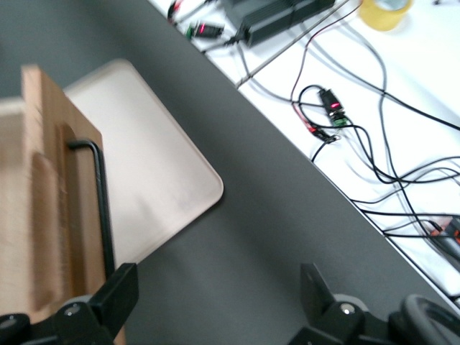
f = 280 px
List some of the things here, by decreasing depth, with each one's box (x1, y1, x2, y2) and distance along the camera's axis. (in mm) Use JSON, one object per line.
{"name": "black cable", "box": [201, 31, 244, 55], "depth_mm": 635}
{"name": "black power adapter", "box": [221, 0, 335, 46], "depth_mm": 611}
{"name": "black cable connector", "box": [318, 88, 348, 127], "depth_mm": 581}
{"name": "black cable connector", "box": [305, 122, 339, 144], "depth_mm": 581}
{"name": "beige tray", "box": [65, 60, 224, 266], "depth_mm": 543}

